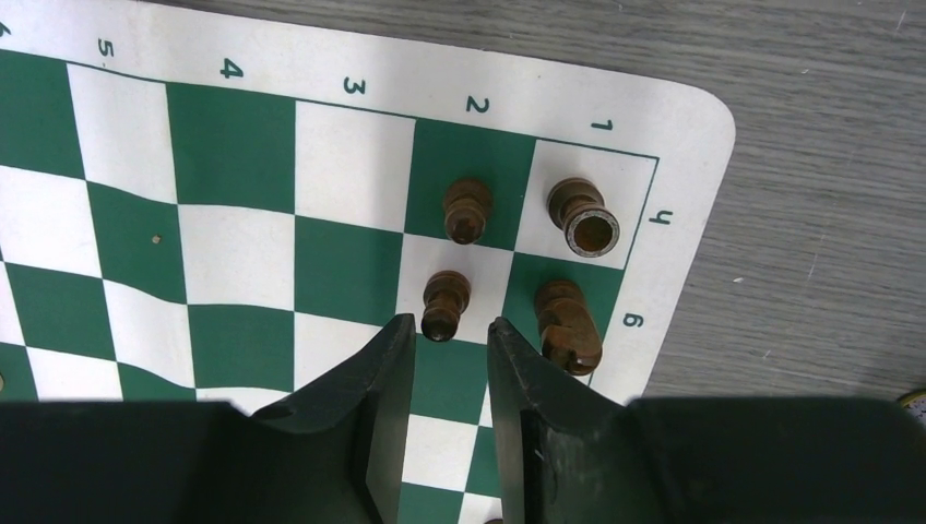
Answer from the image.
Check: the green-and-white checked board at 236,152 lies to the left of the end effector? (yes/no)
yes
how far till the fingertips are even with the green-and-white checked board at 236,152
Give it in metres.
0.040 m
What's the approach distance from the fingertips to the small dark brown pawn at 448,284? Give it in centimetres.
1.3 cm
